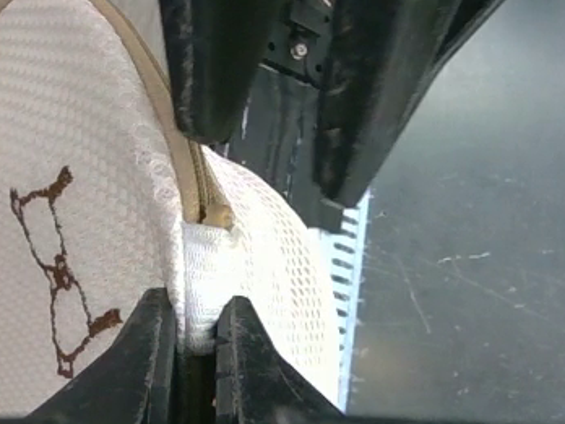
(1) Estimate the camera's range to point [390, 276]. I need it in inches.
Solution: 20.0 in.
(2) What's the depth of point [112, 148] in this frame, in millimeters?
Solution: 146 mm.
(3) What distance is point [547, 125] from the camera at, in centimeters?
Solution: 64.9 cm.
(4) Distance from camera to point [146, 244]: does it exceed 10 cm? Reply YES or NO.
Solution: YES.
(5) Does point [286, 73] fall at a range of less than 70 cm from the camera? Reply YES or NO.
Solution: YES.
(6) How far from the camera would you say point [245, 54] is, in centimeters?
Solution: 12.1 cm.
